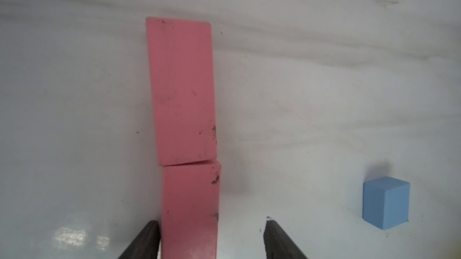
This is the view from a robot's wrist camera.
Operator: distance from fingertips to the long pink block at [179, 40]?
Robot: 9 centimetres.
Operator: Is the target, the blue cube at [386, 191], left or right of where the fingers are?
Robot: Right.
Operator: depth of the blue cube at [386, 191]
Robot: 13 centimetres.
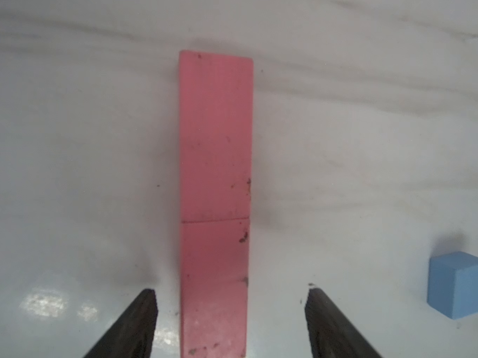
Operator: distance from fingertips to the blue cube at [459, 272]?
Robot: 14 centimetres.
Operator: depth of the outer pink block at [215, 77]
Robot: 9 centimetres.
